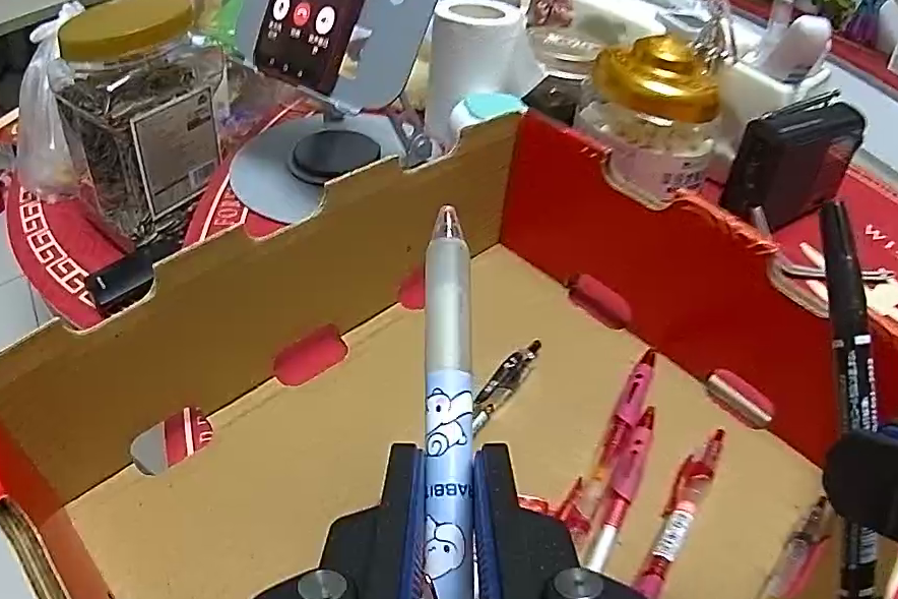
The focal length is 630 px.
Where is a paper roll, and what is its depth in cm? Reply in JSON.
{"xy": [479, 38], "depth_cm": 39.2}
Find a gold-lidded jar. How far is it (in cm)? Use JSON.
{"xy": [654, 93], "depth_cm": 35.7}
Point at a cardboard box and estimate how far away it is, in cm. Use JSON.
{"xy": [186, 543], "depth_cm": 22.0}
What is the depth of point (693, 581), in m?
0.222
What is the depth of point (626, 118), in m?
0.372
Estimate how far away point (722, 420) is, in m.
0.284
